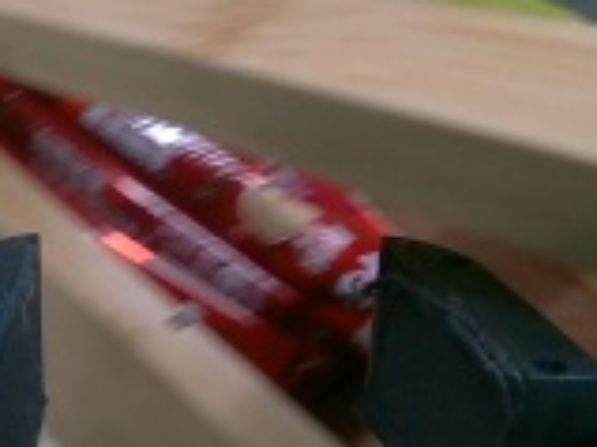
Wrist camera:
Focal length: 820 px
Please tell me whether point (388,174) or point (347,328) is farther from the camera.
A: point (388,174) B: point (347,328)
Answer: B
Which one is more distant from the lens: point (542,185) or point (54,16)?
A: point (542,185) B: point (54,16)
Answer: B
whats closer to the camera point (396,306) or point (219,313)
A: point (396,306) B: point (219,313)
Answer: A
Compute the depth of point (88,306) in camera coordinates.
A: 14.7 cm B: 27.3 cm
Answer: A
